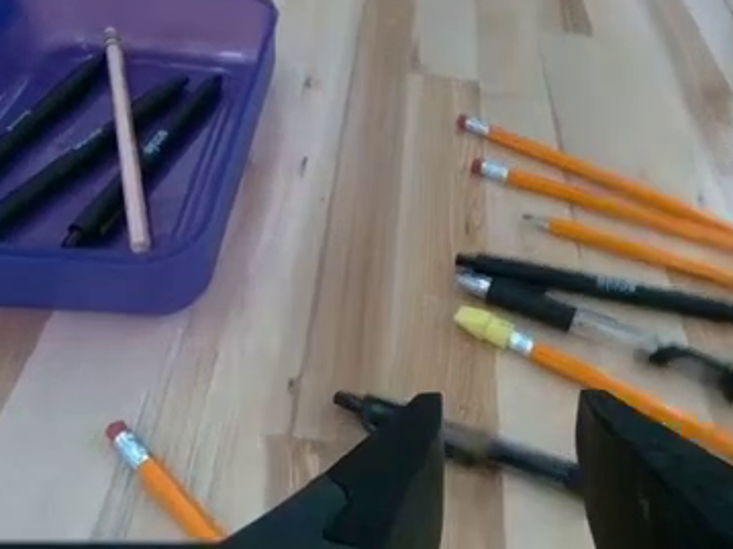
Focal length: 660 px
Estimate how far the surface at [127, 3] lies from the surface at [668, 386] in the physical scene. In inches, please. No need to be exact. roughly 14 in
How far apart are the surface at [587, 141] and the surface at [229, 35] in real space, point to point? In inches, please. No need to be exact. roughly 8 in
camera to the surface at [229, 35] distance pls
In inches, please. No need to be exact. roughly 15 in
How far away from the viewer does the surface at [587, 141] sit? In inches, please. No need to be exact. roughly 15 in
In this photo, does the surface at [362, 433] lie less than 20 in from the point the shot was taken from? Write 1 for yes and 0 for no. 1
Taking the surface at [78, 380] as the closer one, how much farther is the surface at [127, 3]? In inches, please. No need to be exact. roughly 6 in
